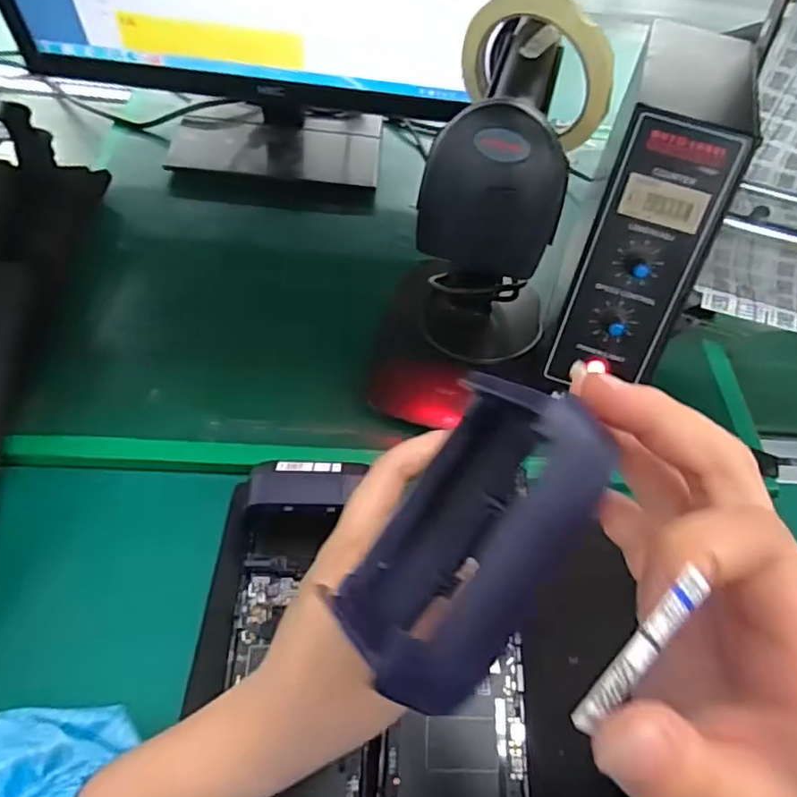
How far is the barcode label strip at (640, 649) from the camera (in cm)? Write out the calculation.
Opposite edges: (701, 571), (577, 729)
Real span ~ 4.0 cm
Span in the image = sqrt((701 - 577)**2 + (729 - 571)**2) = 201 px
Focal length ~ 610 px
Distance from the camera = focal length * real span / span in the image = 610 * 4.0 / 201 = 12.1 cm
